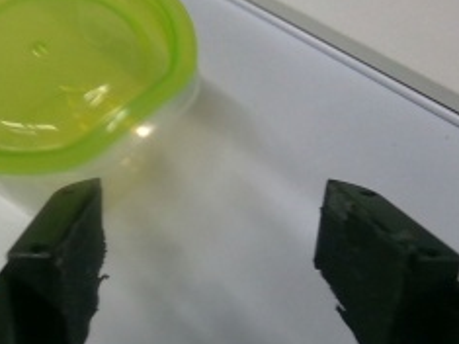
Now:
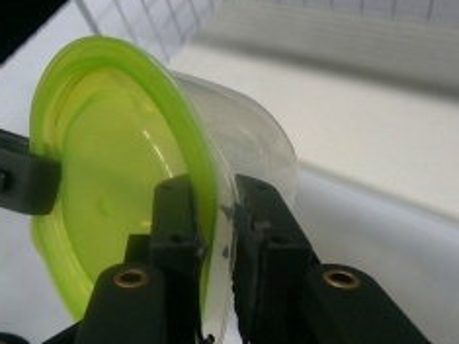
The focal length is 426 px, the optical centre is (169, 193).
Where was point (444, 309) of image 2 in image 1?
[368, 159]
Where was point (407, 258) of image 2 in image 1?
[339, 105]
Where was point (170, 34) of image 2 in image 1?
out of view
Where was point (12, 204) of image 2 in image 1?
moved
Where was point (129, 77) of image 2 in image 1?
moved
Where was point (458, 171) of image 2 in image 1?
[419, 25]
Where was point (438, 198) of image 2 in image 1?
[392, 45]
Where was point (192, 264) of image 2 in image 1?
on the gripper
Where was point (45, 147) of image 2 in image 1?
moved
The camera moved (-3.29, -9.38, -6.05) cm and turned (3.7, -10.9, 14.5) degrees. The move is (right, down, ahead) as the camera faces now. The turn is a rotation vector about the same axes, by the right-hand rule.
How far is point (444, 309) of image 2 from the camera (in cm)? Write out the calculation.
Match in image 1: (368, 159)
Lens distortion: small
With the camera's turn undone = (368, 159) rotated by (-3.7, 10.9, -14.5) degrees = (461, 119)
Disparity in y = 119 - 309 = -190 px
Pixels from centre = 119 - 193 = -74 px
Depth = (focal length * move down - pixels from centre * move ahead) / disparity = (426 * (-9.38) - (-74) * (-6.05)) / (-190) = (-3995.88 - 447.7) / (-190) = -4443.58 / (-190) = 23.4 cm
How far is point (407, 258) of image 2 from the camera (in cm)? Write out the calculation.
Match in image 1: (339, 105)
Lens distortion: small
With the camera's turn undone = (339, 105) rotated by (-3.7, 10.9, -14.5) degrees = (410, 73)
Disparity in y = 73 - 258 = -185 px
Pixels from centre = 73 - 193 = -120 px
Depth = (focal length * move down - pixels from centre * move ahead) / disparity = (426 * (-9.38) - (-120) * (-6.05)) / (-185) = (-3995.88 - 726) / (-185) = -4721.88 / (-185) = 25.5 cm
